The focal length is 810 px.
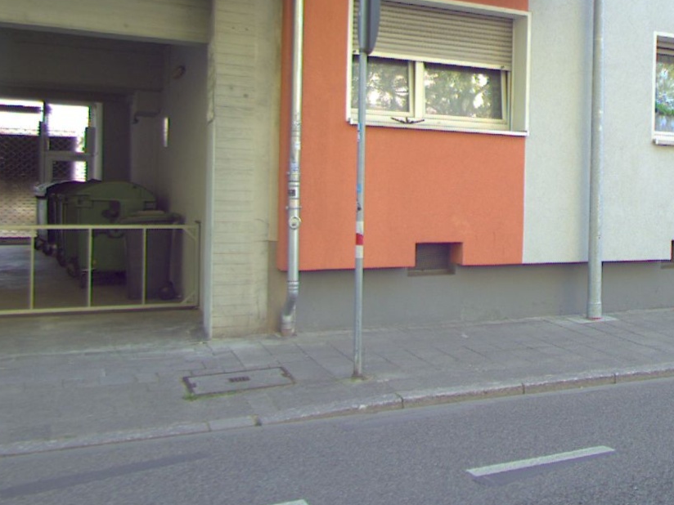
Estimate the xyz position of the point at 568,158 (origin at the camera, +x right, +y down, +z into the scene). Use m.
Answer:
(2.72, -1.05, 9.16)

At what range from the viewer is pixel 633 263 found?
9.81 meters

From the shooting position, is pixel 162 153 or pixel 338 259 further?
pixel 162 153

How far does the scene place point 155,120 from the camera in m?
13.2

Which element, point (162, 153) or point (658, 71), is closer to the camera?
point (658, 71)

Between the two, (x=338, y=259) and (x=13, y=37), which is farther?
(x=13, y=37)

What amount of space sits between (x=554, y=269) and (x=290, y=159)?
3522 mm

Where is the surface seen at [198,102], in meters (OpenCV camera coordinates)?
(-1.57, -1.68, 9.71)

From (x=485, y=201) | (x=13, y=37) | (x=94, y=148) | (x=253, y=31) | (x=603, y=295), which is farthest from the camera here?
(x=94, y=148)

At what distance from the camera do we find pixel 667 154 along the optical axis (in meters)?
9.63

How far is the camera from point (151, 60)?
12.8 m

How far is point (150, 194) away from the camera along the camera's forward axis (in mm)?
11896

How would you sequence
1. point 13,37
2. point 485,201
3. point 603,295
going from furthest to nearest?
point 13,37, point 603,295, point 485,201

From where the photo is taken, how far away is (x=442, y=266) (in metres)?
9.08

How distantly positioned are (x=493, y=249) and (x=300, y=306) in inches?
86.6

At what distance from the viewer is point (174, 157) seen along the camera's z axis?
446 inches

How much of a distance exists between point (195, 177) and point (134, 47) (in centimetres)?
383

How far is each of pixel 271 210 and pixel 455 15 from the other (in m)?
2.99

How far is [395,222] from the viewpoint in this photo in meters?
8.53

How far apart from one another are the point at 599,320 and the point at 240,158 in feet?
13.9

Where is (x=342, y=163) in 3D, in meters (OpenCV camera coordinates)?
(0.07, -0.88, 8.31)

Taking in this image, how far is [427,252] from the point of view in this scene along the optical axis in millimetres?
9065

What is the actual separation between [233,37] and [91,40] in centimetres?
532
